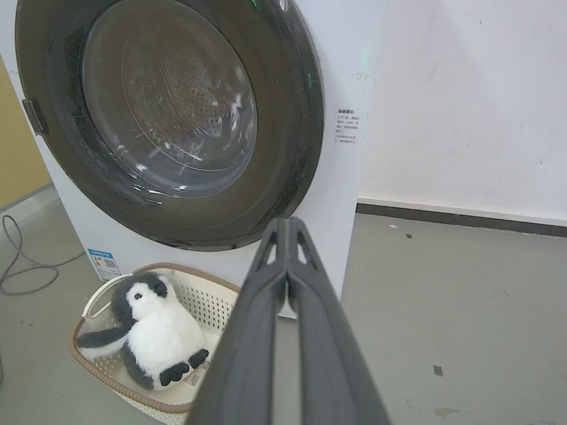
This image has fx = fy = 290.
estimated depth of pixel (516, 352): 61.4 cm
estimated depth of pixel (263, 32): 32.5 cm
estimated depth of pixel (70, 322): 67.9 cm
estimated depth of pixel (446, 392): 55.3 cm
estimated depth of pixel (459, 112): 82.1 cm
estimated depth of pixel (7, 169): 96.7 cm
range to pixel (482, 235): 95.6 cm
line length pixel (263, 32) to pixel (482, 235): 97.2 cm
